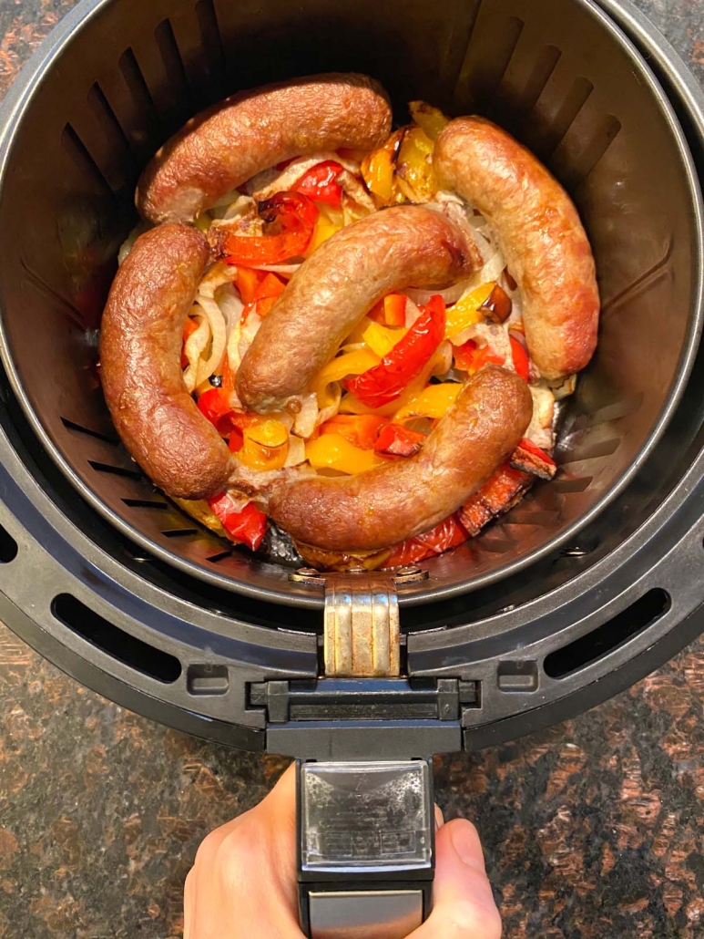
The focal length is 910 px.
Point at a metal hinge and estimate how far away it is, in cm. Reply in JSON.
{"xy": [361, 620], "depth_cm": 29.9}
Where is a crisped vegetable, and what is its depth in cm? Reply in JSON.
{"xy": [402, 358], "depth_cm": 37.0}
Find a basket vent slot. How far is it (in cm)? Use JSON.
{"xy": [116, 639], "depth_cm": 31.3}
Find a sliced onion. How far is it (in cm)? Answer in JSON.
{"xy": [216, 337], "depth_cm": 39.4}
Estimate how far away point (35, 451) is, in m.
0.324
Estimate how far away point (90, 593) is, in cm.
29.8
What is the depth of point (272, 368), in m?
0.354
